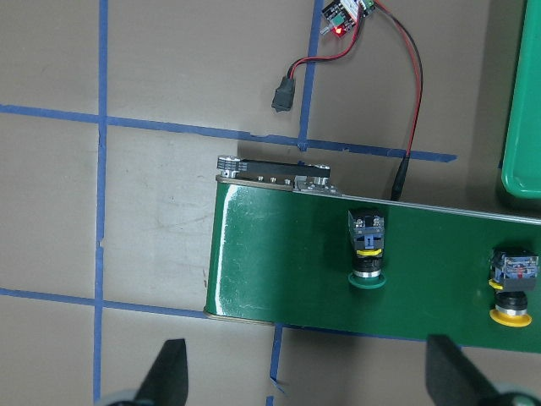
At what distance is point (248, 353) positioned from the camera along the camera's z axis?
53.0 centimetres

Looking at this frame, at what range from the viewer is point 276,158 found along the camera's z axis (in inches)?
18.63

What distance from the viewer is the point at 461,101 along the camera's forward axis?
1.494 ft

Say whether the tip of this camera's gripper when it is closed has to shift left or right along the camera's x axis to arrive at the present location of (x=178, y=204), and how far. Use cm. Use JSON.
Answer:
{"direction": "left", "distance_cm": 12.9}

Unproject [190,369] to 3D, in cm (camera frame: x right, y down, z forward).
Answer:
(-11.2, 22.5, 53.6)

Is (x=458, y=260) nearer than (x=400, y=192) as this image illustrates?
Yes

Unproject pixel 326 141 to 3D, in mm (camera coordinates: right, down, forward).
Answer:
(64, -75, 468)

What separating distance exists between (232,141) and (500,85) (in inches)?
12.54

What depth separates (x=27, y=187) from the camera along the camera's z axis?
1.599 ft

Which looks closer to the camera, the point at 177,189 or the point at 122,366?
the point at 177,189

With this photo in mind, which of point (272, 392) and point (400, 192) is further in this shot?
point (272, 392)

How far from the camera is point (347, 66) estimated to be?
0.450 m

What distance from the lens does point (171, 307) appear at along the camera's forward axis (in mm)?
518

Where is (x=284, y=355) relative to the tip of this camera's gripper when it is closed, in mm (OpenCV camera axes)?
(3, 146, 369)

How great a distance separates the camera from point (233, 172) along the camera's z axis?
40.8 centimetres

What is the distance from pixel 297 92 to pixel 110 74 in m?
0.219

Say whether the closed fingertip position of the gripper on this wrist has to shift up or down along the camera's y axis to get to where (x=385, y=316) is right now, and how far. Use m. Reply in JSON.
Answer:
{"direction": "down", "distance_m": 0.066}

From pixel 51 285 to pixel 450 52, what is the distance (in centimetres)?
57.1

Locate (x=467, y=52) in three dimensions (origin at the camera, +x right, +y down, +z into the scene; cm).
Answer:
(22.1, -17.3, 44.4)

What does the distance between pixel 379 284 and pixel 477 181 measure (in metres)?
0.187

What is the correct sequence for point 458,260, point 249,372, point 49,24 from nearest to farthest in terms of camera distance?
point 458,260
point 49,24
point 249,372

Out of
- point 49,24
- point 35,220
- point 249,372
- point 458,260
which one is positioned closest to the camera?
point 458,260

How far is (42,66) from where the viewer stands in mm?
457

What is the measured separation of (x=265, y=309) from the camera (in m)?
0.431

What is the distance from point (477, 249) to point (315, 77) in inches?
10.20

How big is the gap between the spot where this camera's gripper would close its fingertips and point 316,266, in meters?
0.263

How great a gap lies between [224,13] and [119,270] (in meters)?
0.340
